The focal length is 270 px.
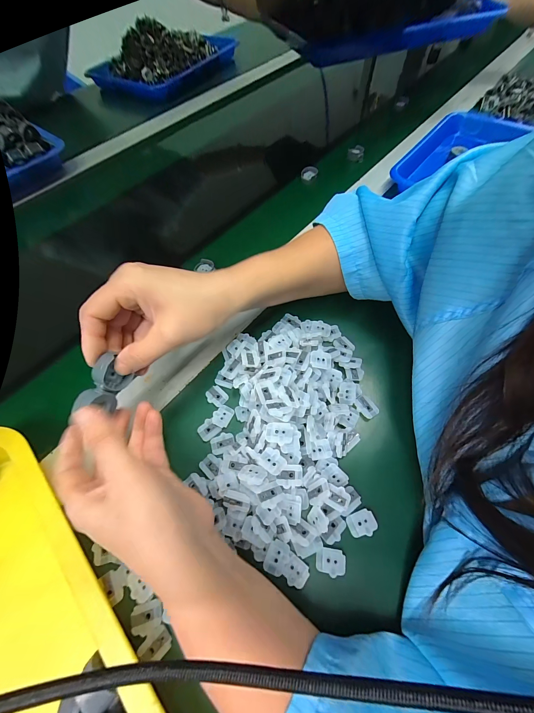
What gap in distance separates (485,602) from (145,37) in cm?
114.8

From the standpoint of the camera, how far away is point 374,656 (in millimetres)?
152

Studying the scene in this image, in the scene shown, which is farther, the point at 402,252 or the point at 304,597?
the point at 402,252

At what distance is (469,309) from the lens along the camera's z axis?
197 mm

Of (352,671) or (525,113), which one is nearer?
(352,671)

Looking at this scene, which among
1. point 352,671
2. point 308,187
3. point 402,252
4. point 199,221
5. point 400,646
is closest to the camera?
point 352,671

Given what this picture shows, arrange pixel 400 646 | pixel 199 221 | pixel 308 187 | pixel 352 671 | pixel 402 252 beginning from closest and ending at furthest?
pixel 352 671 < pixel 400 646 < pixel 402 252 < pixel 308 187 < pixel 199 221

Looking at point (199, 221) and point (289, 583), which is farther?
point (199, 221)

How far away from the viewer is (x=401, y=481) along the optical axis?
23.0cm

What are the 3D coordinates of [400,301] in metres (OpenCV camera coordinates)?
(0.126, -0.052, 0.253)

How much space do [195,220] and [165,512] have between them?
1.046 metres

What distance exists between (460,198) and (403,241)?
45 mm

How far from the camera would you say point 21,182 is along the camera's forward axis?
502 millimetres

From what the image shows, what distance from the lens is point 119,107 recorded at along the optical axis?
73.1 cm

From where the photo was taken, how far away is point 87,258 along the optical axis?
876mm

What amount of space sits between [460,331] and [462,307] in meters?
0.019

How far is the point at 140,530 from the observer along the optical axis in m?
0.150

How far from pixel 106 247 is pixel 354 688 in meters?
1.055

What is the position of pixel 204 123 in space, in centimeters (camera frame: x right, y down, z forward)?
(-15.6, -57.9, 66.7)

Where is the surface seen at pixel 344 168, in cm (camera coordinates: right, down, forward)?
(13.2, -32.0, 45.7)

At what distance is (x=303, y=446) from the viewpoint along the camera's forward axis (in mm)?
227

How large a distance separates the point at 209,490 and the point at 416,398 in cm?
18.9

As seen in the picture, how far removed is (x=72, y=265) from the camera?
93.4cm
